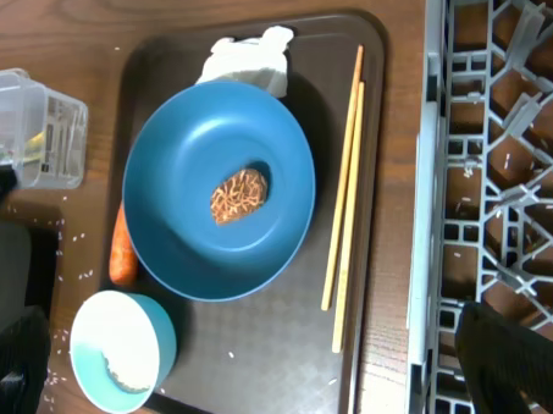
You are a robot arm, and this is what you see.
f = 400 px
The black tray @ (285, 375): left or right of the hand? Right
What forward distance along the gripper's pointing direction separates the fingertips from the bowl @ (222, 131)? About 32.6 cm
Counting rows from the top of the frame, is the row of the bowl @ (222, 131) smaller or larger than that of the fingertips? Smaller
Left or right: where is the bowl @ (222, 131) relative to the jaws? Left
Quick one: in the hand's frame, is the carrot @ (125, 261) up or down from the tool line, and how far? 17.7 cm down
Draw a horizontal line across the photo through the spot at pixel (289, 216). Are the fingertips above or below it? Below
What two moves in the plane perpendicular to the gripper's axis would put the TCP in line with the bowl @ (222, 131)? 3.5 cm left, then 4.2 cm down
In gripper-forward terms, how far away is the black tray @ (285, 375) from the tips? About 19.0 cm
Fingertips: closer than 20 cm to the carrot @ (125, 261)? No
